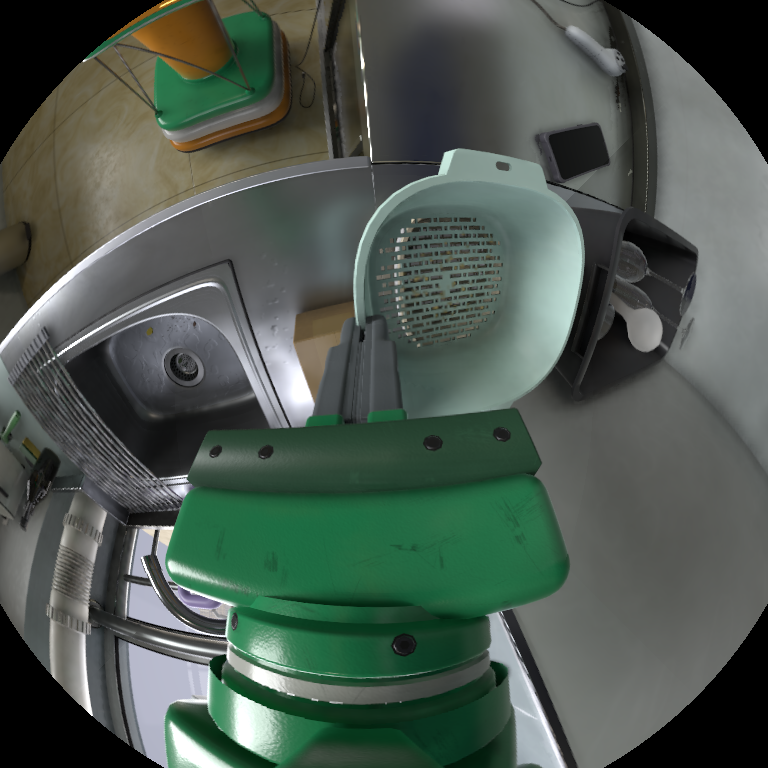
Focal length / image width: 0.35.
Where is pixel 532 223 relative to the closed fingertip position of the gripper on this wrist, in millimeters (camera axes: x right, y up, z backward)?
(121, 94, -2)

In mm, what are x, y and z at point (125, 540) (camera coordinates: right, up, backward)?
(-852, -516, -466)

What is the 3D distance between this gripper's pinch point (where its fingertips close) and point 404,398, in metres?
0.07

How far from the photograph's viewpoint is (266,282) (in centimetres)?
28.0

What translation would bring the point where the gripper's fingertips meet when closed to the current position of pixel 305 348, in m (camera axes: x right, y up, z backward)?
(-0.071, 0.010, -0.112)

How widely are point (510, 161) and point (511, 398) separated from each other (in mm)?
178

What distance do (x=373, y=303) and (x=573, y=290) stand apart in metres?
0.16

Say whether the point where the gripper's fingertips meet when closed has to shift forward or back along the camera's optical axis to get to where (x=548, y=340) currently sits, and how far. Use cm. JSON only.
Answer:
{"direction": "forward", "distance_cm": 4.8}

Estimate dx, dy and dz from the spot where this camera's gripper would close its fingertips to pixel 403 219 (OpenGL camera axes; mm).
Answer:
(23, 91, -15)

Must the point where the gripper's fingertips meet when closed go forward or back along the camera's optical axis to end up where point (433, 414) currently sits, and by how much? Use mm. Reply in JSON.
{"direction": "forward", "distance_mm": 50}

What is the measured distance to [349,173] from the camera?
8.92 inches

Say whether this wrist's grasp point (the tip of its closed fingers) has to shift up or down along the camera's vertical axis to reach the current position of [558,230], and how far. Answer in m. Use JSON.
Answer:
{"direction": "up", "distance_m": 0.083}

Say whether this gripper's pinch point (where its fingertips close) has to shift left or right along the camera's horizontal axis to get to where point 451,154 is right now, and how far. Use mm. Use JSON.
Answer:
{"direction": "right", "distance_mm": 41}

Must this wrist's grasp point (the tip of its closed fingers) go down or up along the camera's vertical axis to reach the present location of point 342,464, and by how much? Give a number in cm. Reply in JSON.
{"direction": "down", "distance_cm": 4.5}

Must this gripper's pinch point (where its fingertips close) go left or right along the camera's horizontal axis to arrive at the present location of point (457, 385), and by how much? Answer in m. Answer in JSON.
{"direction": "right", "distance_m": 0.072}

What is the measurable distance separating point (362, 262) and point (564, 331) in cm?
17.4

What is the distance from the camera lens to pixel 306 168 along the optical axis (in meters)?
0.21

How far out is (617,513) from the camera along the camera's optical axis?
7.04 inches

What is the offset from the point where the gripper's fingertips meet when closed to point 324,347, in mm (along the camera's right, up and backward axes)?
(-52, 11, -118)

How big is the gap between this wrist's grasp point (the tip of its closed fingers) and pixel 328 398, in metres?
0.07
